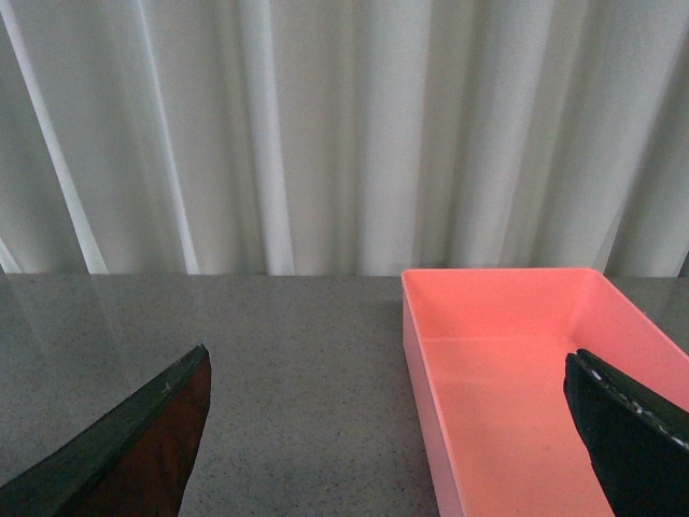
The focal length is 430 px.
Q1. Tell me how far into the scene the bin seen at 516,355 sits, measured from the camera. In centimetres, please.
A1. Roughly 54.2 cm.

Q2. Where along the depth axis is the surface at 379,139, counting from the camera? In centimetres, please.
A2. Roughly 61.3 cm.

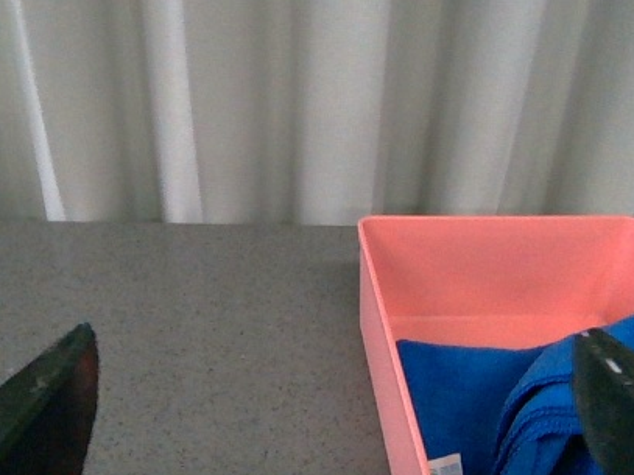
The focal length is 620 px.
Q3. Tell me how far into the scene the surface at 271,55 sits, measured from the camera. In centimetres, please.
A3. Roughly 65.3 cm.

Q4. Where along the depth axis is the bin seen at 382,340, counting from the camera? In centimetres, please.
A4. Roughly 42.6 cm.

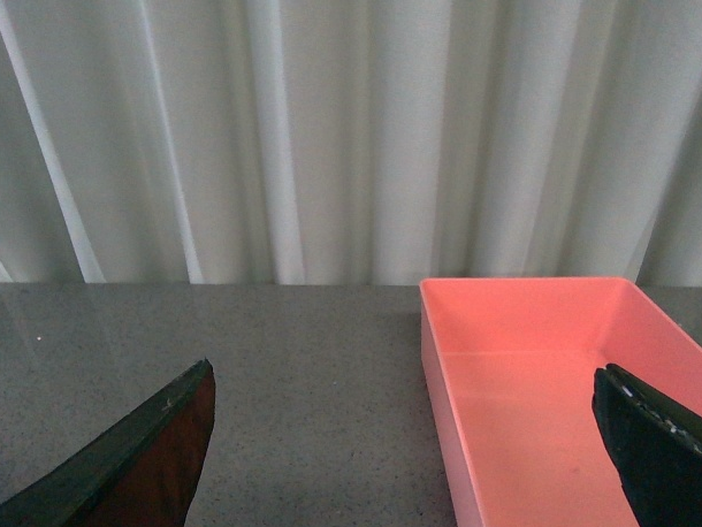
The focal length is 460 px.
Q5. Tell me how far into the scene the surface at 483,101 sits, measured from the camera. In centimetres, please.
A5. Roughly 61.6 cm.

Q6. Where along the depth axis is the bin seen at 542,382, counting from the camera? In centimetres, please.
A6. Roughly 51.8 cm.

